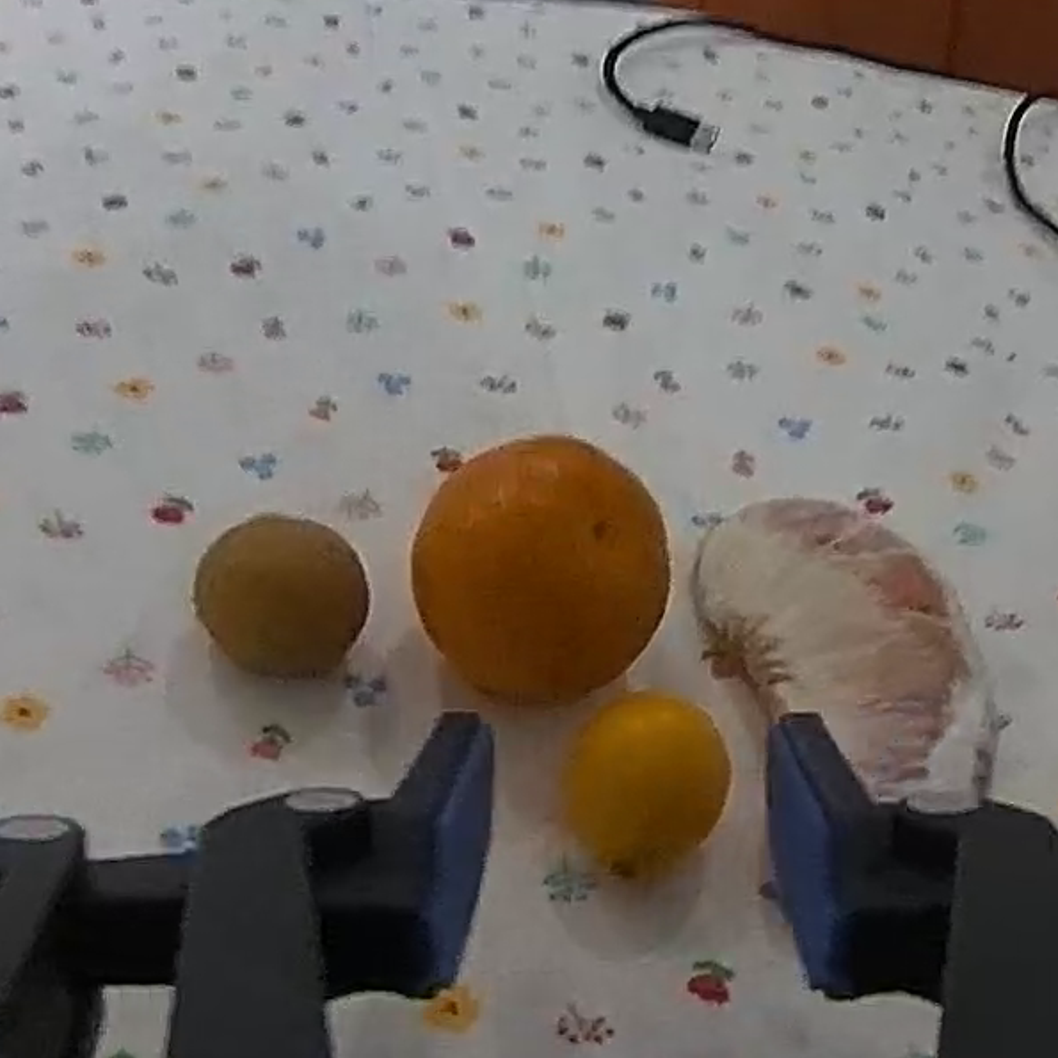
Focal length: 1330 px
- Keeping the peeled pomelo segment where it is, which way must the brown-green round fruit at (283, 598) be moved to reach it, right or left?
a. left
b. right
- b. right
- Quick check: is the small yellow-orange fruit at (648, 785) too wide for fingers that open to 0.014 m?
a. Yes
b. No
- a. Yes
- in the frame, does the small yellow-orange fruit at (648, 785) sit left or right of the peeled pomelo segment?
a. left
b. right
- a. left
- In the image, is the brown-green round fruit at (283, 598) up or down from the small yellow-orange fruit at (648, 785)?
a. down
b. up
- b. up
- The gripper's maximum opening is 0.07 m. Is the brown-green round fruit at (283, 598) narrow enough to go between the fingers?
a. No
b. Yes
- b. Yes
